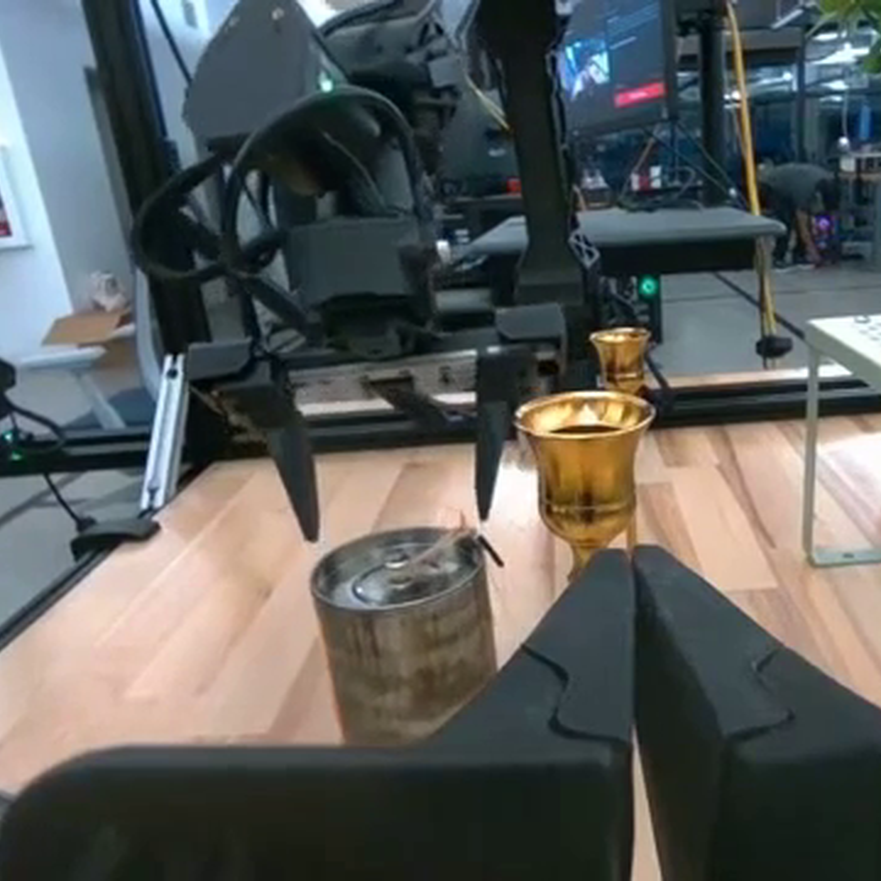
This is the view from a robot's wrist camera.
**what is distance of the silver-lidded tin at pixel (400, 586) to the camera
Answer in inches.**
About 13 inches.

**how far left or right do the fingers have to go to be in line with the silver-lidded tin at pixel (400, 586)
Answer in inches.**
3 inches to the left.

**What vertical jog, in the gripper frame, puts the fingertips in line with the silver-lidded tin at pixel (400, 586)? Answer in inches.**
5 inches down.

